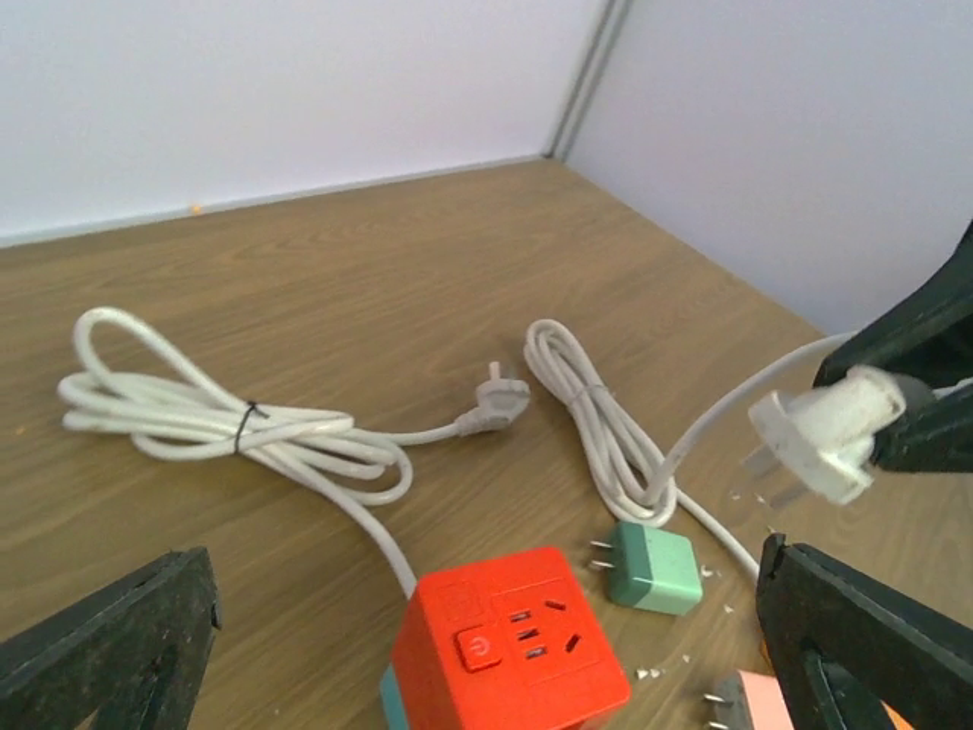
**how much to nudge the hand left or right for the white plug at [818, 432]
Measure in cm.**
Best guess: 7.9cm right.

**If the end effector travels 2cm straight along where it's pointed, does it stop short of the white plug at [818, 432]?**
Yes.

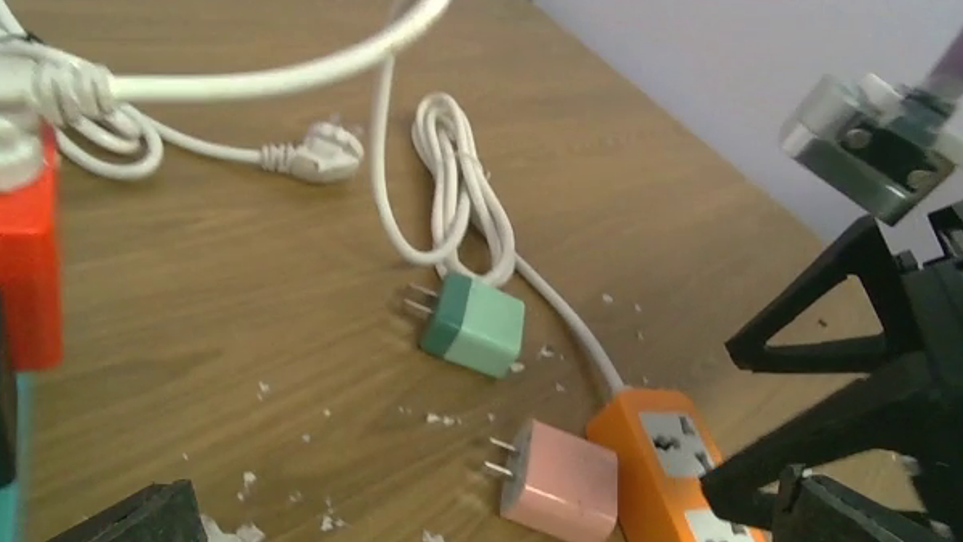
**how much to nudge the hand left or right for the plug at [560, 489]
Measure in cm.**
Best guess: 3.0cm right.

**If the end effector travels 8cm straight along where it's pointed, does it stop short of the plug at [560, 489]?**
Yes.

